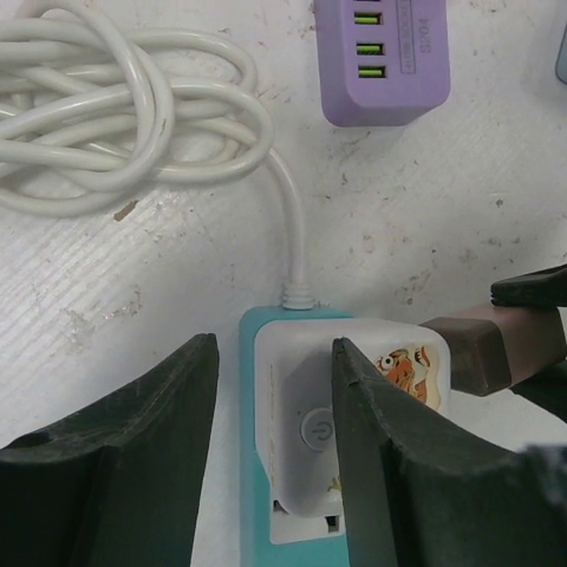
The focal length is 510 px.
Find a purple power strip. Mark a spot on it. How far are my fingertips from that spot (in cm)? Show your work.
Where the fingertips would meet: at (272, 348), depth ≈ 14.9 cm
Purple power strip: at (382, 36), depth ≈ 21.1 cm
Ahead = object depth - fingertip depth = 21.1 - 14.9 = 6.2 cm
Right of the fingertips ≈ 4.3 cm
Down from the fingertips ≈ -12.2 cm
Distance = √(ahead² + right² + down²) = √(6.2² + 4.3² + (-12.2)²) = 14.3 cm
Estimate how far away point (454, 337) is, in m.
0.192
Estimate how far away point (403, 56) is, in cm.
21.4
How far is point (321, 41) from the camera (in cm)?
22.9
